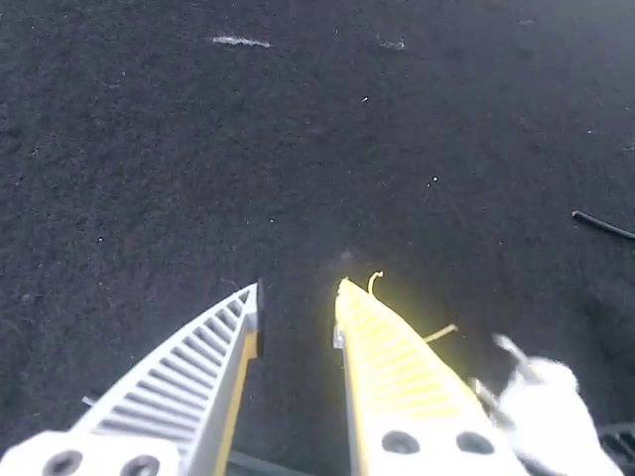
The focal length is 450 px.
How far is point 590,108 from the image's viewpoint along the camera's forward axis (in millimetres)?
292

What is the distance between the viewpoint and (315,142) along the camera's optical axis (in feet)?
0.772

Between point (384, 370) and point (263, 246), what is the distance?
11.7 centimetres

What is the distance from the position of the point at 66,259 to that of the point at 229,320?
104 mm

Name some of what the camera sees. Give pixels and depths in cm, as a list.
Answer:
- table (149, 149): 21.3 cm

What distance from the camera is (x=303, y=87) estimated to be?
10.01 inches

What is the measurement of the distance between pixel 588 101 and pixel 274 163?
0.716 ft

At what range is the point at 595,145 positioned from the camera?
274mm

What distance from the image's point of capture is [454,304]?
203 millimetres

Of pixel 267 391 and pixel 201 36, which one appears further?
pixel 201 36

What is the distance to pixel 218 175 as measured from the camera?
21.3 cm

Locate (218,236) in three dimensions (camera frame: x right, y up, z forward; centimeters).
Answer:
(-3.8, -0.2, 19.7)

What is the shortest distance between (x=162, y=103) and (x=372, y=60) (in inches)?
5.10

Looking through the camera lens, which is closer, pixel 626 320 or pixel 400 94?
pixel 626 320

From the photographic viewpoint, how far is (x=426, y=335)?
0.634 feet

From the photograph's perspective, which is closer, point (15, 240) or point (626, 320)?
point (15, 240)

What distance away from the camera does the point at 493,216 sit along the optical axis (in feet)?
0.765

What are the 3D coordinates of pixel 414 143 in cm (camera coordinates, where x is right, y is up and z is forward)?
(5.9, 4.8, 24.9)
